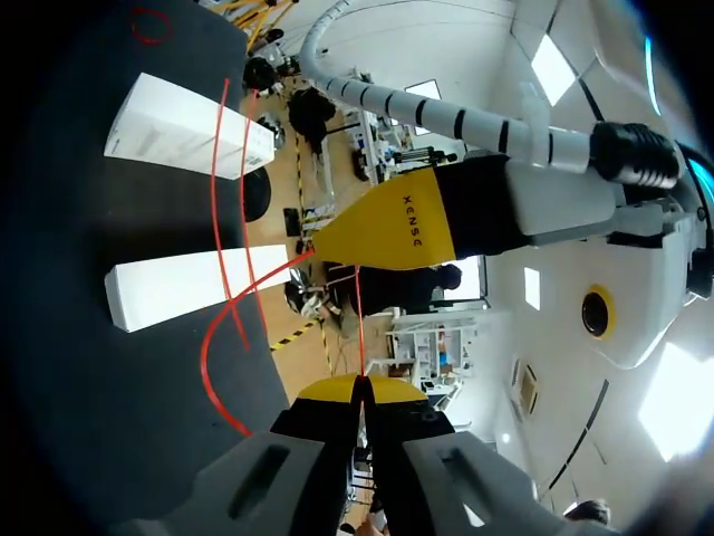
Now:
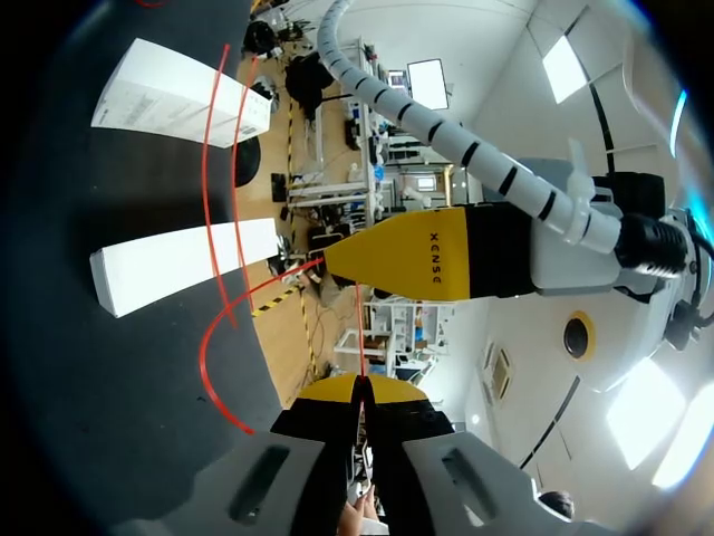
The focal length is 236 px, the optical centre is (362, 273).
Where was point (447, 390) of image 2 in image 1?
[475, 412]
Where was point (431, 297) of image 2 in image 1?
[415, 264]
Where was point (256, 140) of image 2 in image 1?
[264, 173]
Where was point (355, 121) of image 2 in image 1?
[361, 151]
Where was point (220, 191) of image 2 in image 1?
[230, 221]
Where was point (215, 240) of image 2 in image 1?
[227, 264]
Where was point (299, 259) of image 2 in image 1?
[317, 292]
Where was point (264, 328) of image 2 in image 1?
[285, 361]
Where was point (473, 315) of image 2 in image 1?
[496, 333]
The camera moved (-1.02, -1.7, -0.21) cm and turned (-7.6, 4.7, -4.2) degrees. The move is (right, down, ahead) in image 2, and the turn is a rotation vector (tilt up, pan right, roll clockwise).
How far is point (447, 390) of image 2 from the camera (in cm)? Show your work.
Same point in image 1: (475, 412)
Lens distortion: too large to triangulate
Estimated depth ≈ 479.4 cm
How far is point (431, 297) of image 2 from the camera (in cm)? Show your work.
Same point in image 1: (415, 264)
Lens distortion: small
With the camera's turn undone = (415, 264) rotated by (7.6, -4.7, 4.2) degrees = (397, 236)
Parallax in y = 236 - 297 = -61 px
Pixels from centre = 236 - 273 = -37 px
Depth = (focal length * move down - pixels from centre * move ahead) / parallax = (236 * (-1.7) - (-37) * (-0.21)) / (-61) = (-401.2 - 7.77) / (-61) = -408.97 / (-61) = 6.7 cm
